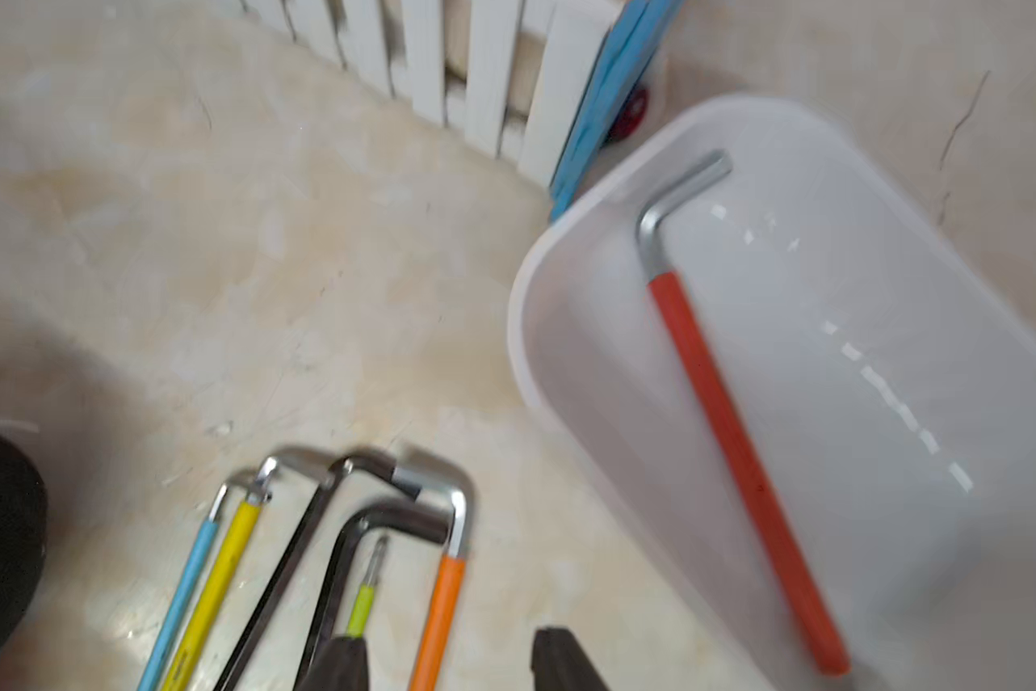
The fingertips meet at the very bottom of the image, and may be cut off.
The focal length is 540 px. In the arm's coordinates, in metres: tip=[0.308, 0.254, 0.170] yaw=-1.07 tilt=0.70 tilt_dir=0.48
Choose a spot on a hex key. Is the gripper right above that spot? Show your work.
Hex key: at (366, 460)
Going straight down, the gripper lands at: (439, 572)
Gap right in the picture ≈ -0.034 m
Gap up in the picture ≈ 0.046 m
Picture right, in the arm's axes = (cos(yaw), sin(yaw)) = (cos(-1.07), sin(-1.07)) = (0.480, -0.877)
Picture up, in the arm's axes = (-sin(yaw), cos(yaw)) = (0.877, 0.480)
Move = gap right * picture right + gap up * picture up = -0.034 * (0.480, -0.877) + 0.046 * (0.877, 0.480) = (0.024, 0.052) m
New position = tip + move = (0.308, 0.254) + (0.024, 0.052) = (0.332, 0.306) m
Distance to move = sqrt(0.024^2 + 0.052^2) = 0.057 m
Lined up (within 0.02 m)? 0.057 >= 0.02, so no
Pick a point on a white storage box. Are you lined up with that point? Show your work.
White storage box: at (996, 533)
Going straight down, the gripper lands at: (439, 572)
Gap right in the picture ≈ 0.253 m
Gap up in the picture ≈ 0.017 m
Picture right, in the arm's axes = (cos(yaw), sin(yaw)) = (cos(-1.07), sin(-1.07)) = (0.480, -0.877)
Picture up, in the arm's axes = (-sin(yaw), cos(yaw)) = (0.877, 0.480)
Move = gap right * picture right + gap up * picture up = 0.253 * (0.480, -0.877) + 0.017 * (0.877, 0.480) = (0.136, -0.214) m
New position = tip + move = (0.308, 0.254) + (0.136, -0.214) = (0.444, 0.040) m
Distance to move = sqrt(0.136^2 + (-0.214)^2) = 0.254 m
Lined up (within 0.02 m)? 0.254 >= 0.02, so no
